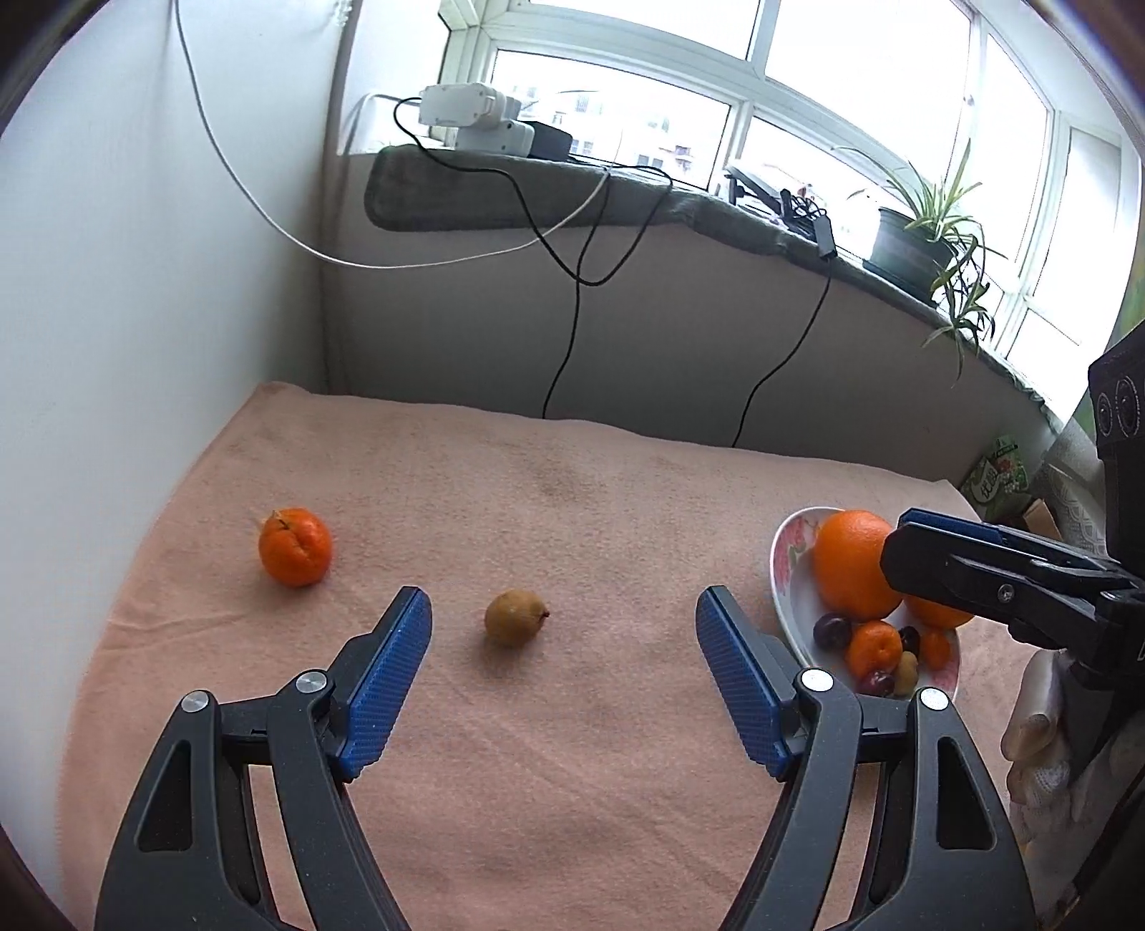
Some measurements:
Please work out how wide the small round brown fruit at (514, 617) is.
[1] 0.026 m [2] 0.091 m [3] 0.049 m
1
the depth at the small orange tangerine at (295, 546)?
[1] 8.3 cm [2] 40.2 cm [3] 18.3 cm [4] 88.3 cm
3
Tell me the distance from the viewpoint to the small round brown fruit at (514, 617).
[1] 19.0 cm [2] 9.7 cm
1
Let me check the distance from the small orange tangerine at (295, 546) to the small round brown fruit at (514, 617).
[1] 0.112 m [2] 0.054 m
1
